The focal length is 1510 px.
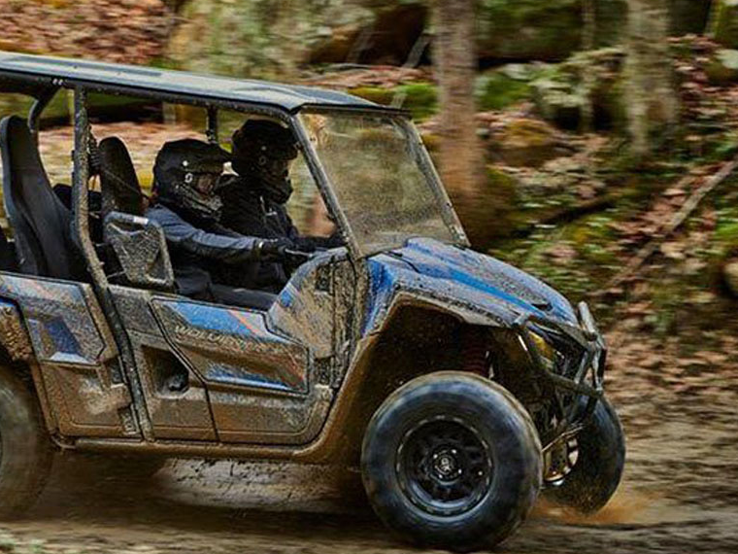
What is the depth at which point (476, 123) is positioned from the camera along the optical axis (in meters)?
11.0

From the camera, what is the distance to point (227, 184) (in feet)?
24.1

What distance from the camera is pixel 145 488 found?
25.9 feet

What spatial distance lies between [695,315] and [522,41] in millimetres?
4301

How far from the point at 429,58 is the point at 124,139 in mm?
3329

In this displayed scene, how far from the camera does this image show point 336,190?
21.5 ft

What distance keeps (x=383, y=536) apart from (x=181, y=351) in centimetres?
124

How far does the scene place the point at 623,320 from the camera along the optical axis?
10.5 metres

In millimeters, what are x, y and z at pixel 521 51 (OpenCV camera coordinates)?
(1389, -2044, 13832)

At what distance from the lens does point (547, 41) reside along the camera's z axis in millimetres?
13779

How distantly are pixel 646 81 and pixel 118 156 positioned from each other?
581 centimetres

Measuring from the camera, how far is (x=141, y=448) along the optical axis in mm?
6763

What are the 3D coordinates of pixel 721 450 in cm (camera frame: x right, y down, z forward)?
(203, 100, 882)

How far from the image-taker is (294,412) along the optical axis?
652cm

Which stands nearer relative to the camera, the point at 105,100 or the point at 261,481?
the point at 261,481

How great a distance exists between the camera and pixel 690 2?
45.2 feet

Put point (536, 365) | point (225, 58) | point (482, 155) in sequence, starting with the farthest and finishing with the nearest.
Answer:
point (225, 58) > point (482, 155) > point (536, 365)

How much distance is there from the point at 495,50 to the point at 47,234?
759 cm

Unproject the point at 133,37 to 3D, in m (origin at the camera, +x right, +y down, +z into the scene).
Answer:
(-2.56, -2.61, 16.39)

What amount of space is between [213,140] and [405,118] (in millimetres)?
1040

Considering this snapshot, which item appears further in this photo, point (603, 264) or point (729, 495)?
point (603, 264)

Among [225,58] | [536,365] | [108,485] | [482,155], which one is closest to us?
[536,365]

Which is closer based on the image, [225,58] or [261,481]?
[261,481]
